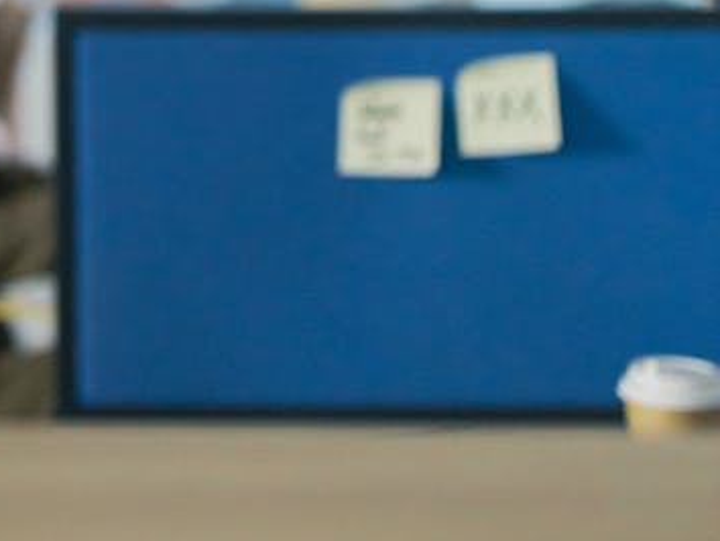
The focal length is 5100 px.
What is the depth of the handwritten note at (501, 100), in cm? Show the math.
Edges: (454, 106), (561, 107)
Physical size ≈ 8.6 cm
Apparent size = √((561 − 454)² + (107 − 106)²) = 107 px
Distance from the camera = focal length × physical size / apparent size = 5100 × 8.6 / 107 = 409.9 cm
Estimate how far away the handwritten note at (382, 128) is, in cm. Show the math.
Edges: (336, 128), (443, 128)
Physical size ≈ 8.5 cm
Apparent size = 443 − 336 = 107 px
Distance from the camera = focal length × physical size / apparent size = 5100 × 8.5 / 107 = 405.1 cm
